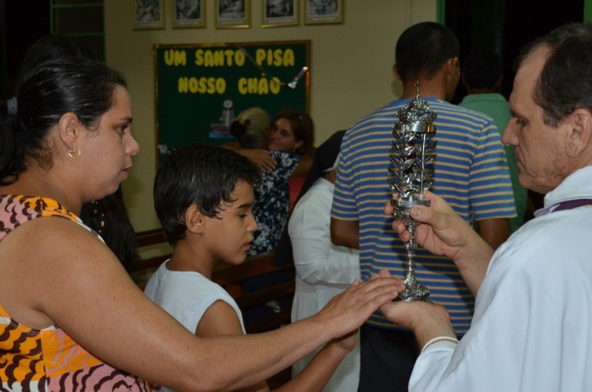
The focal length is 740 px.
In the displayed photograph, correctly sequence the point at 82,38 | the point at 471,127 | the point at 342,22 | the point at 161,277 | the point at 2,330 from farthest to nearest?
the point at 82,38, the point at 342,22, the point at 471,127, the point at 161,277, the point at 2,330

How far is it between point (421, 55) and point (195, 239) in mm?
1235

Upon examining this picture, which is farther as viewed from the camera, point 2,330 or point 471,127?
point 471,127

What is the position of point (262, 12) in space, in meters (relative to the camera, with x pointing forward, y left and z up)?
(6.73, 0.31, 1.66)

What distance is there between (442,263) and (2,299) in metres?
1.58

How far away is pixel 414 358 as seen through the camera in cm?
263

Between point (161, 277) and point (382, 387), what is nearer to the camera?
point (161, 277)

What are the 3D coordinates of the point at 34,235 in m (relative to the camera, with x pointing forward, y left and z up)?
(1.39, 0.50, -0.07)

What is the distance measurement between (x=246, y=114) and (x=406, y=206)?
337cm

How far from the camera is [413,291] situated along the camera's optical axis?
1807mm

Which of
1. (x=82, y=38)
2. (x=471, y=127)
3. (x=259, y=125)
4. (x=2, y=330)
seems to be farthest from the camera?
(x=82, y=38)

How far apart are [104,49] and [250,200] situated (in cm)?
603

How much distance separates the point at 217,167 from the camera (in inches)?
78.9

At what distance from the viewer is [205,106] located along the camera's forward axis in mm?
7111

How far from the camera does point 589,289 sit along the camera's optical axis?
128cm

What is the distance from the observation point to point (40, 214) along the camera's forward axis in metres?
1.42

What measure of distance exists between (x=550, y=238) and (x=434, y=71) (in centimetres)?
158

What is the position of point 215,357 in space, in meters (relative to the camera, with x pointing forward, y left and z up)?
(1.46, 0.16, -0.32)

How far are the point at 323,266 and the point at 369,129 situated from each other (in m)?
0.96

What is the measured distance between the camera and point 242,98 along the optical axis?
690 centimetres

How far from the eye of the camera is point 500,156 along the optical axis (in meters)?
2.50

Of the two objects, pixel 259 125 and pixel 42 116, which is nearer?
pixel 42 116

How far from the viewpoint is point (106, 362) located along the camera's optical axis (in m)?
1.45
